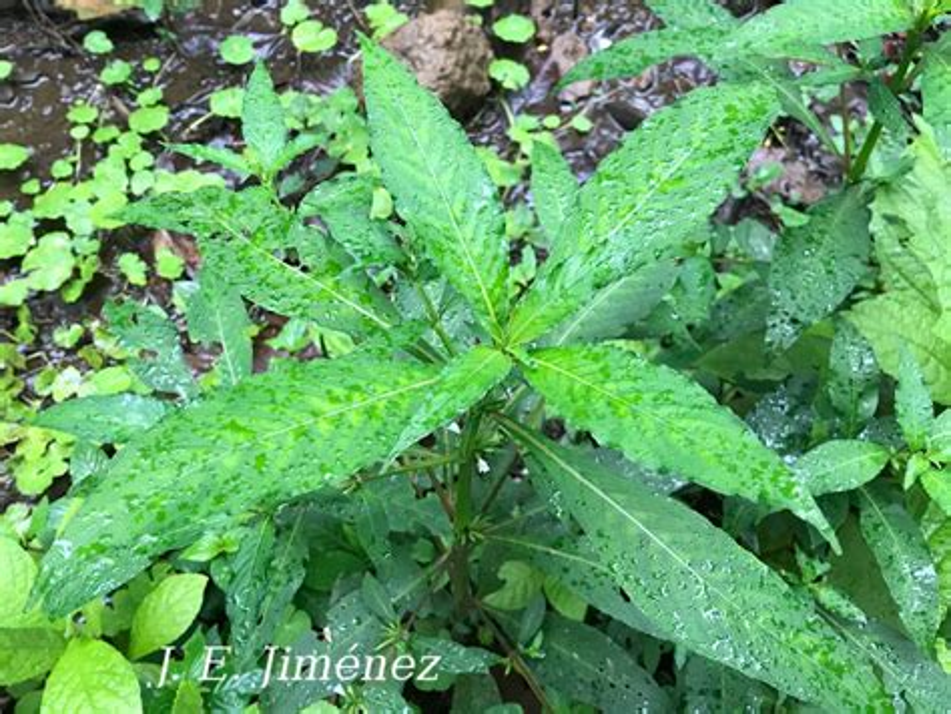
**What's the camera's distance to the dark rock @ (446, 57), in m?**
0.895 meters

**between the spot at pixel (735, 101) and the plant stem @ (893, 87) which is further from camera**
The plant stem @ (893, 87)

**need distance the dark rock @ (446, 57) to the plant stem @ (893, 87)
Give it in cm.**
40.1 centimeters

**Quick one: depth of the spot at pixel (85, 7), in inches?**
37.6 inches

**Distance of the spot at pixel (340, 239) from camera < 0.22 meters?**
No

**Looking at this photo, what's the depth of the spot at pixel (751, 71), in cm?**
56.3 centimeters

